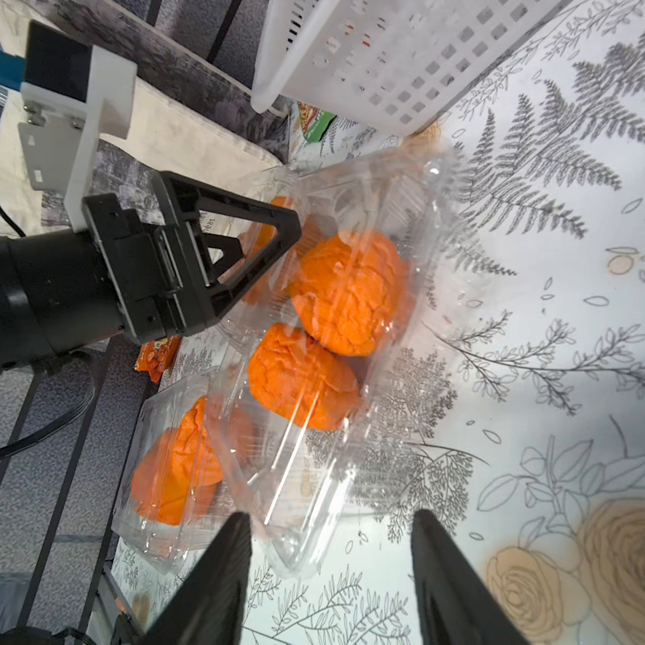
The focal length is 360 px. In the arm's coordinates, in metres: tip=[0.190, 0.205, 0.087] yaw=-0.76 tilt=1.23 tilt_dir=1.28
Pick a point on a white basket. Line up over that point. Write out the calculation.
White basket: pixel (380, 61)
Where the gripper would land: (500, 539)
Offset right in the image ≈ 0.021 m (measured parallel to the ground, though from here the point appears left of the landing spot)
Offset up in the image ≈ 0.217 m
Image right, in the arm's axes = (cos(yaw), sin(yaw)) = (cos(-0.76), sin(-0.76)) = (0.725, -0.689)
Image up, in the arm's axes = (-sin(yaw), cos(yaw)) = (0.689, 0.725)
Move = offset right · image right + offset up · image up = 0.021 · (0.725, -0.689) + 0.217 · (0.689, 0.725) = (0.165, 0.143) m
Target = tip + move = (0.190, 0.205) + (0.165, 0.143) = (0.355, 0.348) m
Length of the move = √(0.165² + 0.143²) = 0.218 m
Lined up to begin with (within 0.02 m)? 0.218 ≥ 0.02, so no
